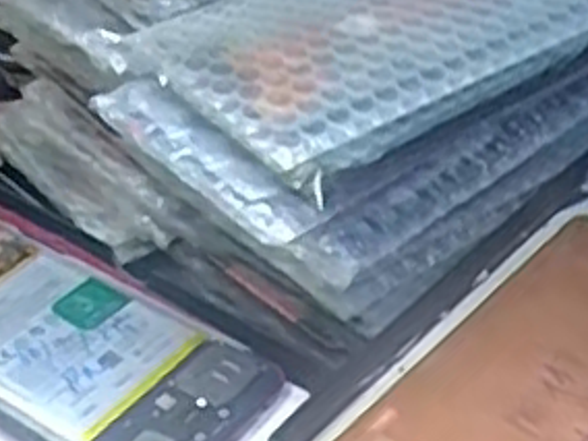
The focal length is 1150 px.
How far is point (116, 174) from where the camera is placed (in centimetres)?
41.3

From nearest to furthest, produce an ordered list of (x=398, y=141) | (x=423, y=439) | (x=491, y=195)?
(x=423, y=439) < (x=398, y=141) < (x=491, y=195)

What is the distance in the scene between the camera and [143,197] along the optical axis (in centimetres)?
41.0

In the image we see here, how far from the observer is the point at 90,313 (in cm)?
39.5

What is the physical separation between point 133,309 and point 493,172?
5.07 inches

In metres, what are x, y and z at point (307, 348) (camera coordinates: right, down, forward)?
(0.004, 0.042, 0.385)

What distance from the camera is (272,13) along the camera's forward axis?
14.18 inches

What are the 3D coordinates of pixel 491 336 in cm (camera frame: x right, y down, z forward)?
(5.7, 3.4, 34.7)

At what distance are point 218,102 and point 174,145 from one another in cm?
2.1

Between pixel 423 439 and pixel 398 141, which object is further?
pixel 398 141

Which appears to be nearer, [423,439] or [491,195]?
[423,439]

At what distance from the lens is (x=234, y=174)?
1.111 ft

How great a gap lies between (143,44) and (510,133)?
4.73 inches

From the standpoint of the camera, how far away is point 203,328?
0.396 m

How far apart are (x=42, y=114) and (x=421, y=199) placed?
16.3 cm

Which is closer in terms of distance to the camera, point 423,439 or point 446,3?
point 423,439

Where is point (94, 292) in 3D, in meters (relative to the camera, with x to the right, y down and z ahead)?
(-0.070, 0.026, 0.403)

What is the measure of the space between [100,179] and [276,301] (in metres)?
0.089

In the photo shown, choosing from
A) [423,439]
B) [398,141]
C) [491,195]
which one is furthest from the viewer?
[491,195]

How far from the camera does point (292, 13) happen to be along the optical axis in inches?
14.23

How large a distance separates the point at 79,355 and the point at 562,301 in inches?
6.01

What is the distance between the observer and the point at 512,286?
14.43 inches

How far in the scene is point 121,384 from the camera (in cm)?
37.0
